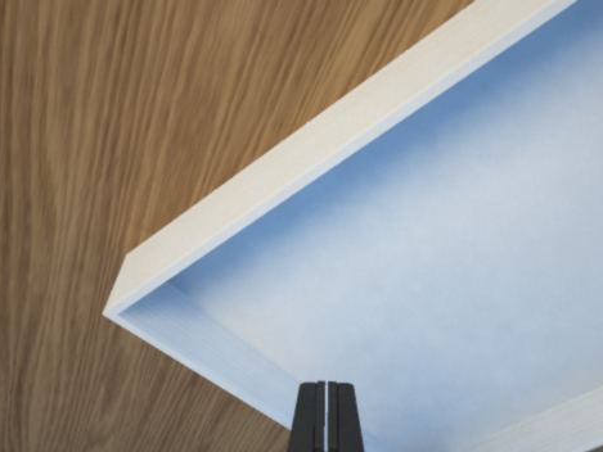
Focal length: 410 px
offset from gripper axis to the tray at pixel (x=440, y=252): Right: 6.0 centimeters and up: 0.3 centimeters.
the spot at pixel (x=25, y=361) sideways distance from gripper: Left: 17.1 centimeters.
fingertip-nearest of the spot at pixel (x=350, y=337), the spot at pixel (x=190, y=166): The spot at pixel (x=190, y=166).
